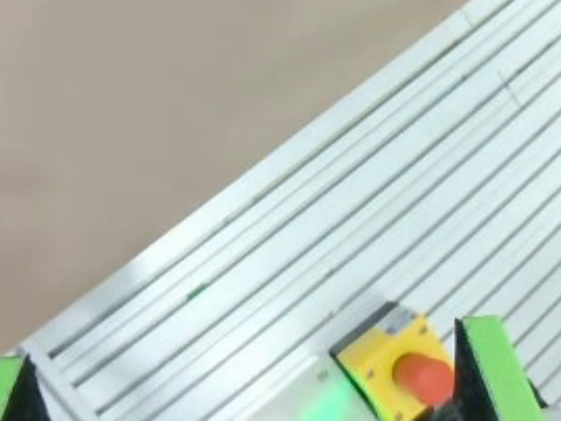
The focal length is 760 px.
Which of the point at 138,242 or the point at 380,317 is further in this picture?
the point at 380,317

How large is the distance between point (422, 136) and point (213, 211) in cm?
19.9

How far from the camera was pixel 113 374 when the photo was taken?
1.931ft

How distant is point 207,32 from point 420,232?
11.91 inches

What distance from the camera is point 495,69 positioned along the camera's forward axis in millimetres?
683

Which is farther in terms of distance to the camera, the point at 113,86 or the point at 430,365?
the point at 430,365

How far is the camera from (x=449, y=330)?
0.686 metres

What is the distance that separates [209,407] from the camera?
0.616 m

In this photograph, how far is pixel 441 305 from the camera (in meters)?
0.682

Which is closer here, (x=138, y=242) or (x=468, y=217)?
(x=138, y=242)

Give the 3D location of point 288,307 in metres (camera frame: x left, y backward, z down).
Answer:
(-0.007, -0.632, 0.081)

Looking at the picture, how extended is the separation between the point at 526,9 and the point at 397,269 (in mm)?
281

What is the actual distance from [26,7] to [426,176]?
1.263 feet

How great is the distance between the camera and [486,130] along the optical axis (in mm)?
684

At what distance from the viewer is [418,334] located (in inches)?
24.12

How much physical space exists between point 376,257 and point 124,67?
0.307m

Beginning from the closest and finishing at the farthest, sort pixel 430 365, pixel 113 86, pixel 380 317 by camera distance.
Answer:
pixel 113 86 → pixel 430 365 → pixel 380 317

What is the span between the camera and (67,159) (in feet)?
1.417

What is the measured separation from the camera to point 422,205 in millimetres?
667

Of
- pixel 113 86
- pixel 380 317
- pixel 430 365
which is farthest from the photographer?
pixel 380 317

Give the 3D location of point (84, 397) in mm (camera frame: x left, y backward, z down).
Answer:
(155, -582, 151)

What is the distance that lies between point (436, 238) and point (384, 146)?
9.8 cm

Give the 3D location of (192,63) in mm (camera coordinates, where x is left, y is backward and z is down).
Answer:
(53, -453, -89)
